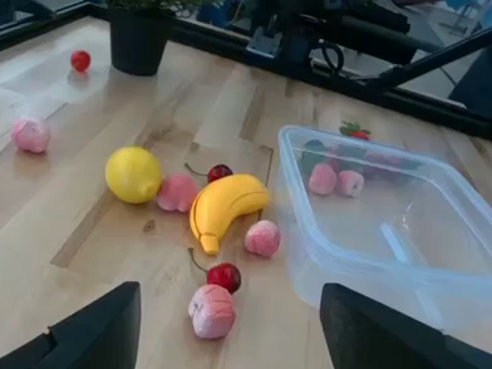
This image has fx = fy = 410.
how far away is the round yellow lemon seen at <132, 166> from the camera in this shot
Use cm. Depth: 38.1 cm.
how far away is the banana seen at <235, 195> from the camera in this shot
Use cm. Depth: 39.5 cm.
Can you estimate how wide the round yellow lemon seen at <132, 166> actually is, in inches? About 2.1 in.
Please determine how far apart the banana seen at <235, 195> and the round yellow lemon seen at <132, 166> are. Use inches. roughly 4.0 in
